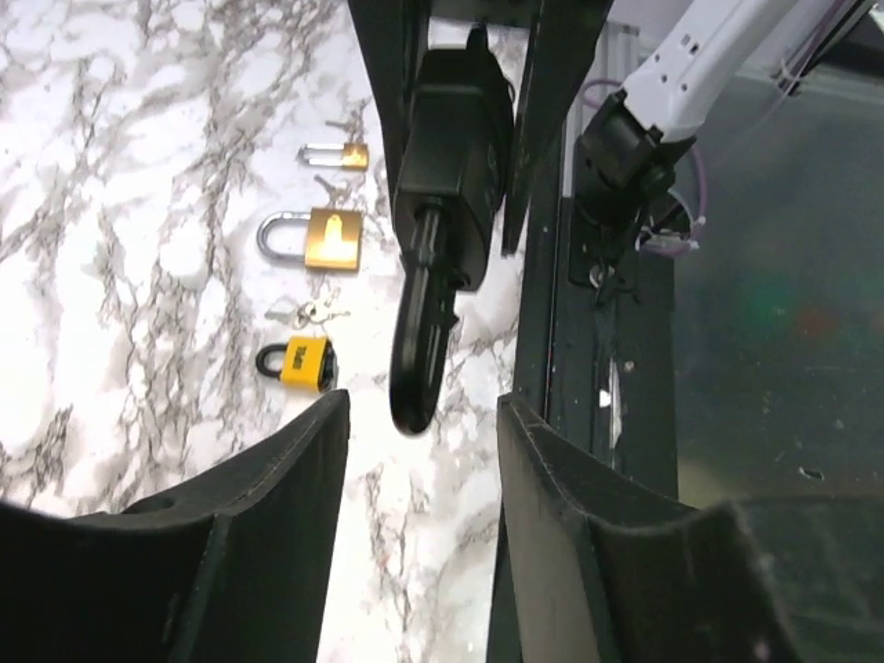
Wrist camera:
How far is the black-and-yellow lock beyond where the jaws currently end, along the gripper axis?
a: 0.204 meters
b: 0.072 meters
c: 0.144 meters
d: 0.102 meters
a: 0.204 meters
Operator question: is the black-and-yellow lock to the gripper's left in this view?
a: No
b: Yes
b: Yes
